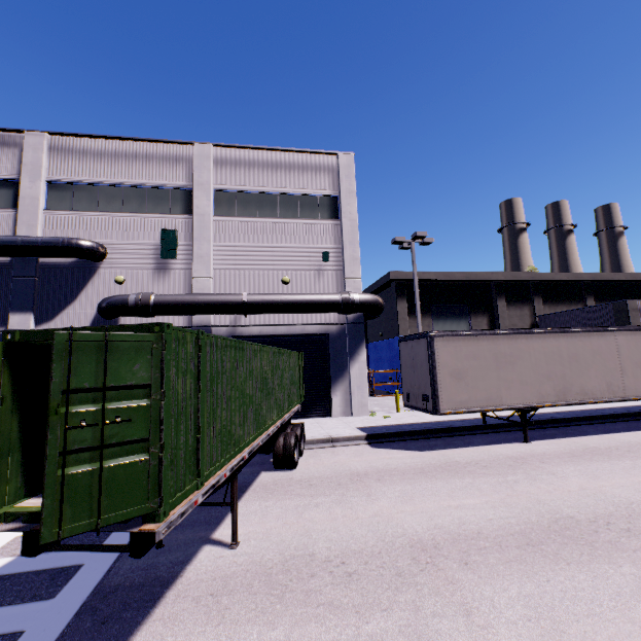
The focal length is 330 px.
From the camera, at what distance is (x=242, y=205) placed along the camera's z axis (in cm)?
1803

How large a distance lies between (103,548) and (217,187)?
57.1 feet

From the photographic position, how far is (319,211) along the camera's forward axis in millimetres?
18807

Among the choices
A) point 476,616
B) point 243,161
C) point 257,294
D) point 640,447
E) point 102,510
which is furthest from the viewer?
point 243,161

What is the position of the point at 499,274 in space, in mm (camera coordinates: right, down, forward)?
(16790, -4390, 31082)

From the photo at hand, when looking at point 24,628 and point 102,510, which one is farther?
point 24,628

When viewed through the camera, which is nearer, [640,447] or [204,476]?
[204,476]

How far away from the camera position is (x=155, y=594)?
4627 millimetres

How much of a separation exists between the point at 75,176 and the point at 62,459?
18.9 metres

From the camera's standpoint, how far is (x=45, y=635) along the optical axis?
13.0ft

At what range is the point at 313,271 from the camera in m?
18.1

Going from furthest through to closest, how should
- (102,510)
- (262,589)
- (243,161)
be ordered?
(243,161) > (262,589) > (102,510)

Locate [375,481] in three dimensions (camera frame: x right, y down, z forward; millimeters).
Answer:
(1417, 4194, 8663)

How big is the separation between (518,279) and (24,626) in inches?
1423

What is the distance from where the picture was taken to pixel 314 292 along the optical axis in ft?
59.0

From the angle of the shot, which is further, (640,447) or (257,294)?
(257,294)

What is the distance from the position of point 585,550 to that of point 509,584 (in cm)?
175

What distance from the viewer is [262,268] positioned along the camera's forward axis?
17643 millimetres

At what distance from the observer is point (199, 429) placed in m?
4.53

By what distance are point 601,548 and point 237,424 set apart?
6.31 m

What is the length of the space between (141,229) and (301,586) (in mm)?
17250

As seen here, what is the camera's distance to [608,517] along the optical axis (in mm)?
6310

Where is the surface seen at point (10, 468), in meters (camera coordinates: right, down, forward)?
(-3.66, 1.74, 3.86)
